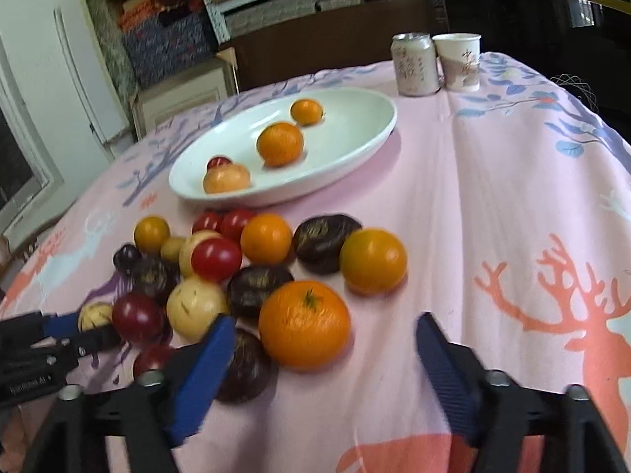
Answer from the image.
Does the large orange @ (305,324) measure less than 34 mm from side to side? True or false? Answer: False.
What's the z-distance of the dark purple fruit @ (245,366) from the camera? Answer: ~136 mm.
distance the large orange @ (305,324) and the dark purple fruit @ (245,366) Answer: ~39 mm.
